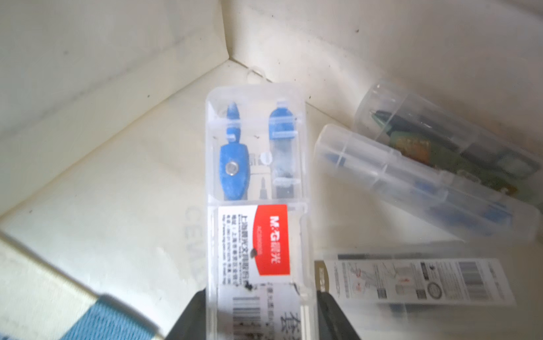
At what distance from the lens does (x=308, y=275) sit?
0.255 ft

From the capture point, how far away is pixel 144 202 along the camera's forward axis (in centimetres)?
13.1

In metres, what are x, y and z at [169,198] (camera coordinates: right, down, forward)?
(-0.065, 0.017, 0.137)

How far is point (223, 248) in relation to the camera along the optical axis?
2.99 inches

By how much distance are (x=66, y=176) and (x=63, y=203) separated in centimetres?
1.5

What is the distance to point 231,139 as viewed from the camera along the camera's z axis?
87mm

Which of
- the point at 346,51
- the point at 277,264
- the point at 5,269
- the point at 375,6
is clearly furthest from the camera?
the point at 346,51

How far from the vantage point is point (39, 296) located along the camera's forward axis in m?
0.099

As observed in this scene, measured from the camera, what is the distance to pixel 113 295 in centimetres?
11.0

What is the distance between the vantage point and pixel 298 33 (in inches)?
6.55

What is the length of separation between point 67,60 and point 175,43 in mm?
66

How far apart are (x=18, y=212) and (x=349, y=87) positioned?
0.220 meters

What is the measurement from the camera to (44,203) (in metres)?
0.113

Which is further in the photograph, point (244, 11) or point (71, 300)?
point (244, 11)

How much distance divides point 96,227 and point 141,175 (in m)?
0.036

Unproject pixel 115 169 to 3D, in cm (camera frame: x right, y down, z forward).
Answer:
(-9.7, 0.0, 13.3)

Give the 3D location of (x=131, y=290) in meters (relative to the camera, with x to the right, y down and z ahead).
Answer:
(-0.076, 0.060, 0.114)

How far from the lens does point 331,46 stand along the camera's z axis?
163 mm

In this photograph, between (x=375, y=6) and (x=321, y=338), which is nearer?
(x=321, y=338)

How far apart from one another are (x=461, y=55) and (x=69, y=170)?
233 mm

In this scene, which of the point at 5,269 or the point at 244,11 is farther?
the point at 244,11

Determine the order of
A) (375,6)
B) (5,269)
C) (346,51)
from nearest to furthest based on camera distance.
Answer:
(5,269) < (375,6) < (346,51)
